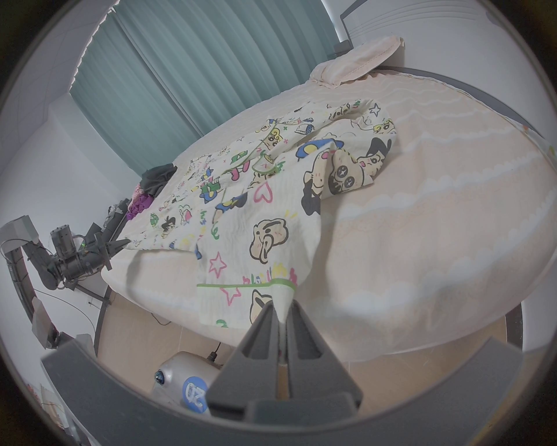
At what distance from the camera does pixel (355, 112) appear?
204 mm.
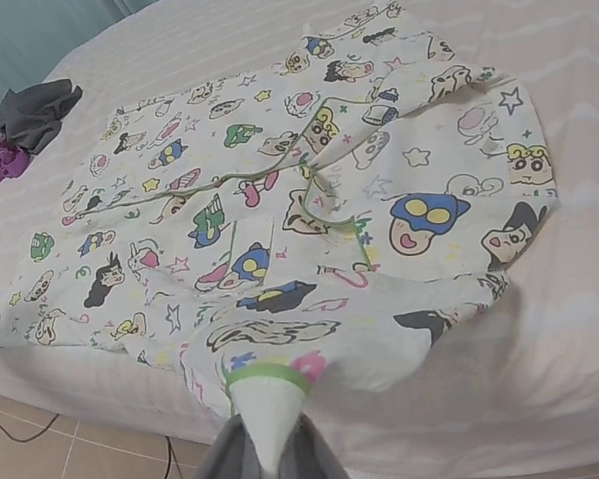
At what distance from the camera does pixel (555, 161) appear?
256 mm.
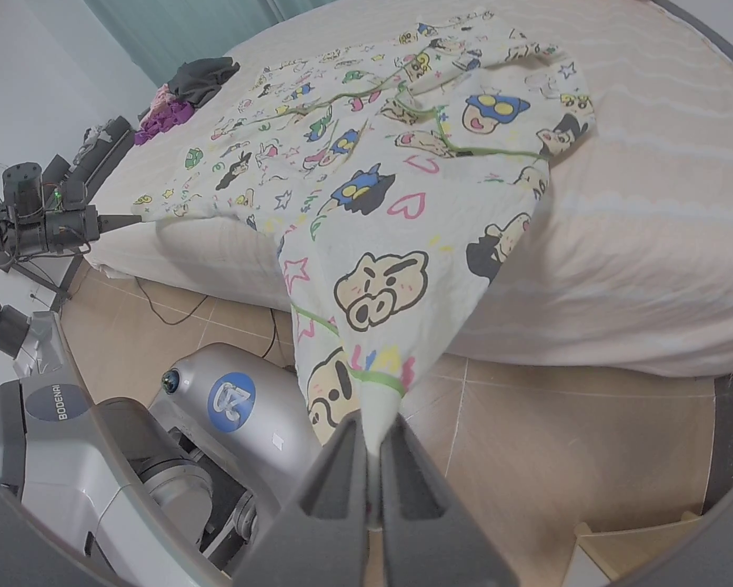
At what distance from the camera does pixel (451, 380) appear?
535 mm.
